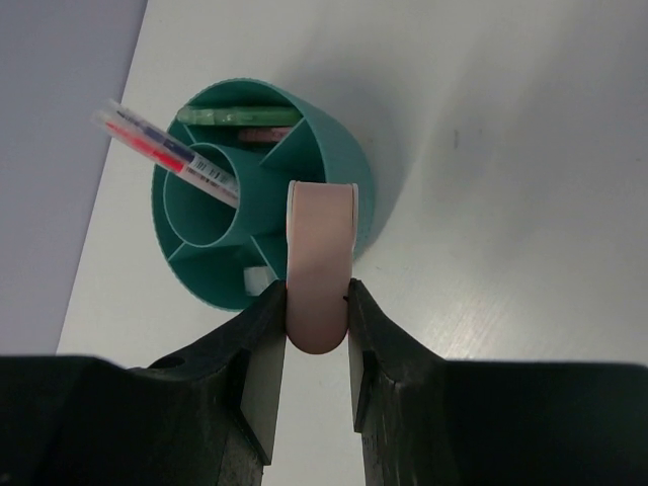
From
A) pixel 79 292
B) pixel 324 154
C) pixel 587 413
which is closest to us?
pixel 587 413

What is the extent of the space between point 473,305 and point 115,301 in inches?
15.73

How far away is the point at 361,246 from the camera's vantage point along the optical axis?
30.5 centimetres

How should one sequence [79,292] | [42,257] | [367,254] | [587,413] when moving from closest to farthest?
[587,413], [367,254], [42,257], [79,292]

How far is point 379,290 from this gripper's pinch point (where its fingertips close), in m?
0.166

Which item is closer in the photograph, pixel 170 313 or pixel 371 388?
pixel 371 388

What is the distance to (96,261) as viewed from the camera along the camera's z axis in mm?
478

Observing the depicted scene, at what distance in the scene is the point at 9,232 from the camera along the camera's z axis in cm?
41.8

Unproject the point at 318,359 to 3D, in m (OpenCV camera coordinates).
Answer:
(-0.012, 0.101, 0.337)

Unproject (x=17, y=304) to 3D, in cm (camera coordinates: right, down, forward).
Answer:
(-37.1, 7.5, 46.2)

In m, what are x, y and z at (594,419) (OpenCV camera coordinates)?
(0.021, 0.015, 0.032)

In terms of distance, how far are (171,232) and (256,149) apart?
0.087 metres

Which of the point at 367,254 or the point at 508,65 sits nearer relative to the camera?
the point at 508,65

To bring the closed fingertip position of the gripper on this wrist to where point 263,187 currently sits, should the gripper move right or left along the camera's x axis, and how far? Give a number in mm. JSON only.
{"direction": "left", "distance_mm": 35}

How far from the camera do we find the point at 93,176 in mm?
463

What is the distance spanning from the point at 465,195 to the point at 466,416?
0.261 m

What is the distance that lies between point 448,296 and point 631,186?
5.08 inches

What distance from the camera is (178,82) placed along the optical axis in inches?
15.84

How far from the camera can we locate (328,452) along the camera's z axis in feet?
1.099

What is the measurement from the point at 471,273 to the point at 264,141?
6.79 inches

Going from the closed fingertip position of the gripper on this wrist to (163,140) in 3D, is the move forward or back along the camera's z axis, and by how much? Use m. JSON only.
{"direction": "forward", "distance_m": 0.067}

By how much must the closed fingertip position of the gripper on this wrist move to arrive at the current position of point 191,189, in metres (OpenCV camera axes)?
(-0.085, -0.051, 0.106)

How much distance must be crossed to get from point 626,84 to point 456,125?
99 millimetres

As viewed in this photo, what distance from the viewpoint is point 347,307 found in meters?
0.136

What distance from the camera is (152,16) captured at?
417mm

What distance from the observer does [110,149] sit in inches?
17.98
